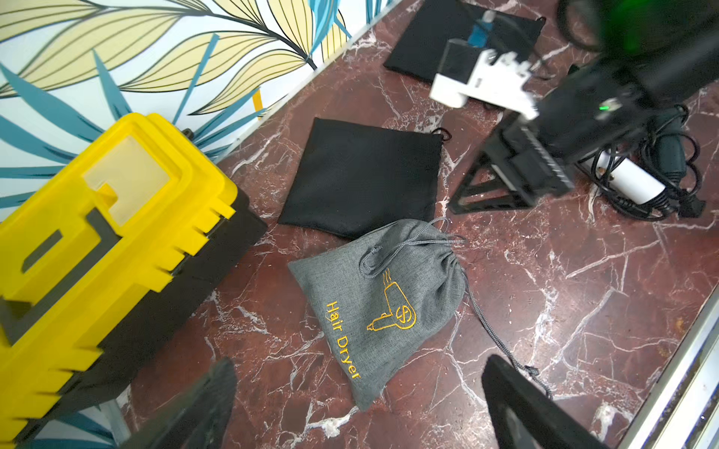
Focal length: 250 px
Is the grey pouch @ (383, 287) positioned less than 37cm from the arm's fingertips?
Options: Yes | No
Yes
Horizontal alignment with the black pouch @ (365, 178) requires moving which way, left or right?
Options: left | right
right
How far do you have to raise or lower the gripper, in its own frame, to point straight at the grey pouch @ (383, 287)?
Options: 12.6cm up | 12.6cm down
12.6cm down
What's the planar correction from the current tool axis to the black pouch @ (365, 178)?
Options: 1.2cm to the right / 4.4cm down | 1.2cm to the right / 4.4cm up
1.2cm to the right / 4.4cm down
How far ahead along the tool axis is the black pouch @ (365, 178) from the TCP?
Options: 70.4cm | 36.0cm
36.0cm
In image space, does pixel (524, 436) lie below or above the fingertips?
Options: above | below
below
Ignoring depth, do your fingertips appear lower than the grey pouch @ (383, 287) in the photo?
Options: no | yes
yes
